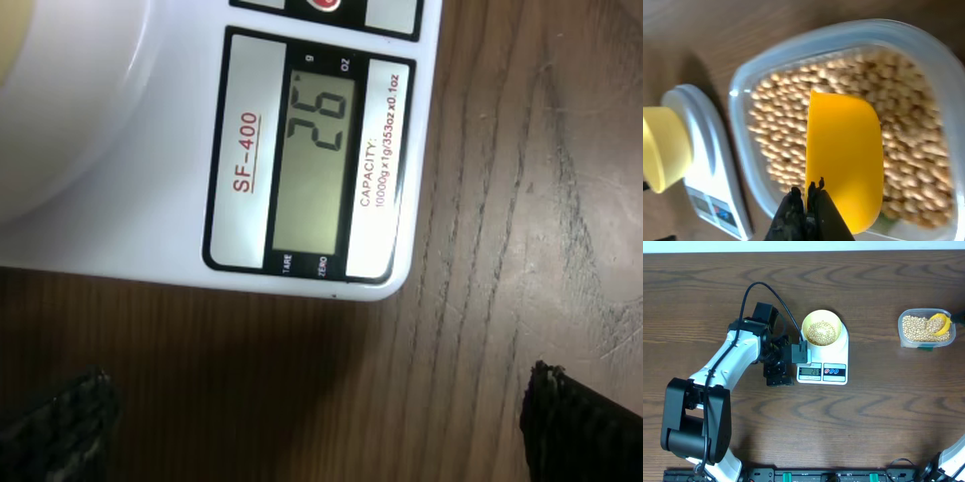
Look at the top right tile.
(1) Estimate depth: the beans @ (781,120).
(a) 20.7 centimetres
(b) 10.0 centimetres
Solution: a
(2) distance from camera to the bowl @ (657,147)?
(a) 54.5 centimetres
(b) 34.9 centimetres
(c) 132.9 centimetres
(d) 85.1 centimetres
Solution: b
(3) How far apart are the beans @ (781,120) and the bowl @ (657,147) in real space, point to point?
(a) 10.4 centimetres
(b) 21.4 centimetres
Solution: b
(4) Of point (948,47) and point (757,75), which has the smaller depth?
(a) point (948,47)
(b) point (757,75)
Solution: a
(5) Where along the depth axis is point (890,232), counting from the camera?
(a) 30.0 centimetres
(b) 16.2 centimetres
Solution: b
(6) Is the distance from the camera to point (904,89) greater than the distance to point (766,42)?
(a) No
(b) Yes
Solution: a
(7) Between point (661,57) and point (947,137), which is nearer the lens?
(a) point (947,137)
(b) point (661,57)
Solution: a
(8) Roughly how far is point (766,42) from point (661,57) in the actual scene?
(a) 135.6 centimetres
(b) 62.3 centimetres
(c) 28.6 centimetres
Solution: c
